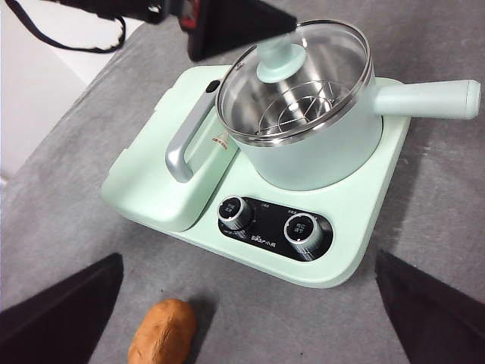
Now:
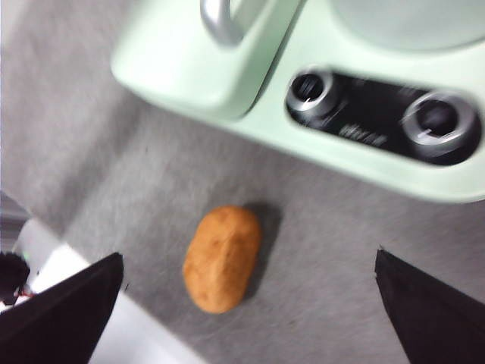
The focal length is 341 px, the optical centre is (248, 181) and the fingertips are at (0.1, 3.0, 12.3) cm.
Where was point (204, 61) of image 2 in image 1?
[166, 190]
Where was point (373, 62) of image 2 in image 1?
[273, 194]
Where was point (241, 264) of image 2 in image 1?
[176, 347]
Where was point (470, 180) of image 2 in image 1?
[326, 268]
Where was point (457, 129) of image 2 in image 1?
[312, 234]
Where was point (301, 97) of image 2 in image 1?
[225, 215]
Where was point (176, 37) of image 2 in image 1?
[150, 174]
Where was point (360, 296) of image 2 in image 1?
out of view
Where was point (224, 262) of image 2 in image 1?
[161, 342]
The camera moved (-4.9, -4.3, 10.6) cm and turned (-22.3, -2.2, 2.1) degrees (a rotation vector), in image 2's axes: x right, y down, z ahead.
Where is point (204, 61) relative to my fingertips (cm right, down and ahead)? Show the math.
Same point in image 1: (166, 190)
Lens distortion: small
Without the rotation = (166, 190) rotated by (22.3, 2.2, -2.1) degrees = (173, 55)
Parallax in x = 173 - 204 = -31 px
Pixels from centre = 173 - 248 = -75 px
Depth = (focal length * move right - pixels from centre * move ahead) / parallax = (341 * (-4.9) - (-75) * 10.6) / (-31) = (-1670.9 - (-795)) / (-31) = -875.9 / (-31) = 28.3 cm
Right of the camera = (x - centre x) * depth / focal length = (204 - 248) * 28.3 / 341 = -3.7 cm
Down from the camera = (y - centre y) * depth / focal length = (61 - 181) * 28.3 / 341 = -10.0 cm
Offset = (right, down, depth) - fingertips = (-3.7, -10.0, 28.3) - (0.1, 3.0, 12.3) = (-3.8, -13.0, 16.0) cm
Between the fingers? no
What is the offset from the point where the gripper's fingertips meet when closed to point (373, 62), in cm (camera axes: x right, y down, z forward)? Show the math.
Same point in image 1: (273, 194)
Lens distortion: small
Without the rotation = (273, 194) rotated by (22.3, 2.2, -2.1) degrees = (286, 55)
Parallax in x = 286 - 373 = -87 px
Pixels from centre = 286 - 248 = 38 px
Depth = (focal length * move right - pixels from centre * move ahead) / parallax = (341 * (-4.9) - 38 * 10.6) / (-87) = (-1670.9 - 402.8) / (-87) = -2073.7 / (-87) = 23.8 cm
Right of the camera = (x - centre x) * depth / focal length = (373 - 248) * 23.8 / 341 = 8.7 cm
Down from the camera = (y - centre y) * depth / focal length = (62 - 181) * 23.8 / 341 = -8.3 cm
Offset = (right, down, depth) - fingertips = (8.7, -8.3, 23.8) - (0.1, 3.0, 12.3) = (8.6, -11.3, 11.5) cm
Between the fingers? no
